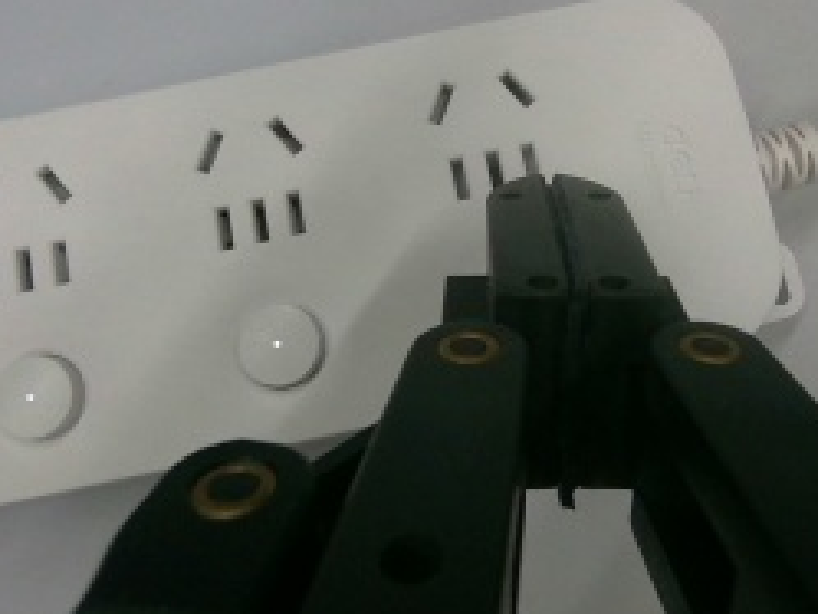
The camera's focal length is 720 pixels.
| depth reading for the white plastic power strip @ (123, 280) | 12cm |
